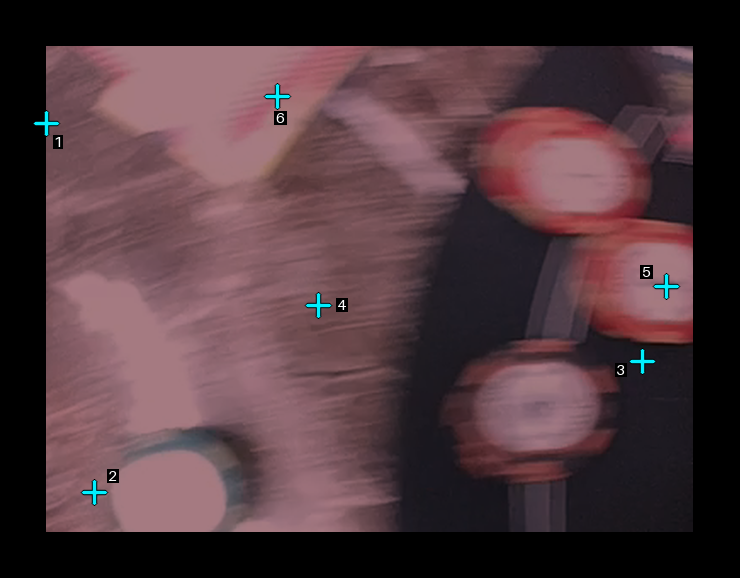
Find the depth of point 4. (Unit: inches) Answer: 7.2 inches
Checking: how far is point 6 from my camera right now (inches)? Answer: 6.6 inches
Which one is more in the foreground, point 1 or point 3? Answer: Point 3
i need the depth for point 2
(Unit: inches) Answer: 7.0 inches
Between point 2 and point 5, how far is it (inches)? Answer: 8.0 inches
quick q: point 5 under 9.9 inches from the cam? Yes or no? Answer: Yes
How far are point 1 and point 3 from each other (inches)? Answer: 9.4 inches
